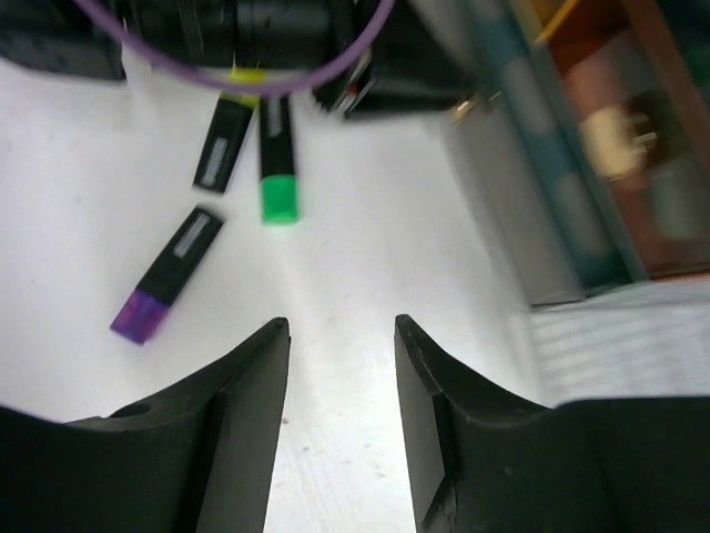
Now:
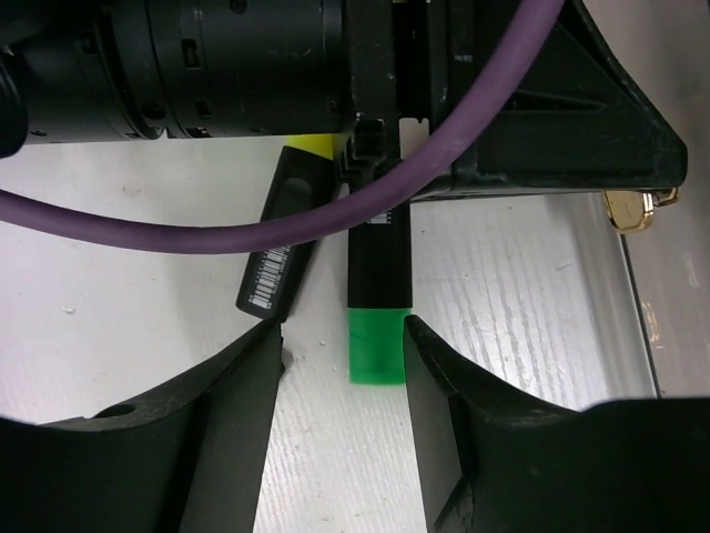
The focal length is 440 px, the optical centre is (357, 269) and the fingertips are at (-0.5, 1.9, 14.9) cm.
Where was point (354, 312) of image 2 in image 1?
[263, 182]
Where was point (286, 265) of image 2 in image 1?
[225, 158]
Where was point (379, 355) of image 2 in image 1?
[279, 201]
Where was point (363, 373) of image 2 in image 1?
[269, 216]
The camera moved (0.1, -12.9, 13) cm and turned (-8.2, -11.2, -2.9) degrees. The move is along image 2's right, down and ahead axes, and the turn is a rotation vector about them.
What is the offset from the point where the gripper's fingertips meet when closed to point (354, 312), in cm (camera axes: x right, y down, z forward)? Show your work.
Same point in image 1: (263, 182)
Lens distortion: small
Without the rotation = (263, 182) rotated by (8.2, 11.2, 2.9) degrees = (355, 114)
Disparity in y = 114 - 312 = -198 px
Pixels from centre = 114 - 269 = -155 px
Depth = (focal length × move down - pixels from centre × move ahead) / disparity = (440 × (-12.9) - (-155) × 13) / (-198) = (-5676 - (-2015)) / (-198) = -3661 / (-198) = 18.5 cm
Right of the camera = (x - centre x) × depth / focal length = (354 - 357) × 18.5 / 440 = -0.1 cm
Down from the camera = (y - centre y) × depth / focal length = (312 - 269) × 18.5 / 440 = 1.8 cm
Offset = (right, down, depth) - fingertips = (-0.1, 1.8, 18.5) - (-0.5, 1.9, 14.9) = (0.4, -0.1, 3.6) cm
Between the fingers? no
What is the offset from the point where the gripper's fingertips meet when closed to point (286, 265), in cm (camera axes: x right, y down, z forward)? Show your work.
Same point in image 1: (225, 158)
Lens distortion: small
Without the rotation = (225, 158) rotated by (8.2, 11.2, 2.9) degrees = (318, 89)
Disparity in y = 89 - 265 = -176 px
Pixels from centre = 89 - 269 = -180 px
Depth = (focal length × move down - pixels from centre × move ahead) / disparity = (440 × (-12.9) - (-180) × 13) / (-176) = (-5676 - (-2340)) / (-176) = -3336 / (-176) = 19.0 cm
Right of the camera = (x - centre x) × depth / focal length = (286 - 357) × 19.0 / 440 = -3.1 cm
Down from the camera = (y - centre y) × depth / focal length = (265 - 269) × 19.0 / 440 = -0.2 cm
Offset = (right, down, depth) - fingertips = (-3.1, -0.2, 19.0) - (-0.5, 1.9, 14.9) = (-2.6, -2.1, 4.1) cm
Between the fingers? no
